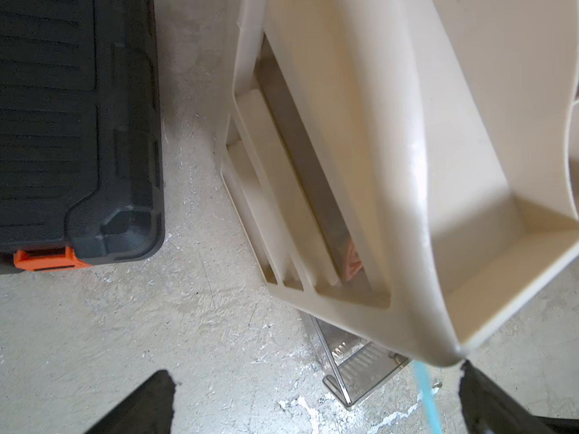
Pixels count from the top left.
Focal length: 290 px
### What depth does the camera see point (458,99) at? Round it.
Around 13 centimetres.

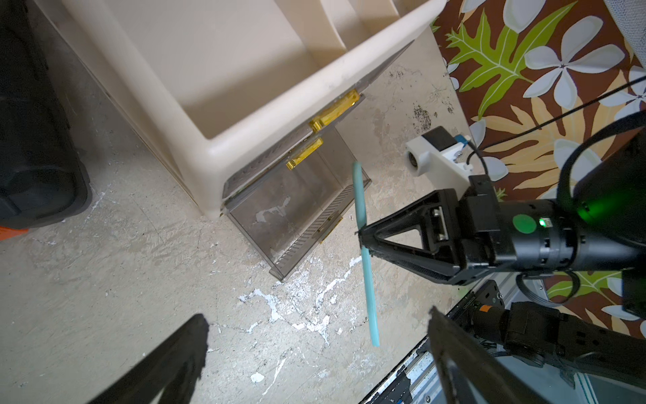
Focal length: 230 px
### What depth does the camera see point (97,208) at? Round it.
Around 26 centimetres.

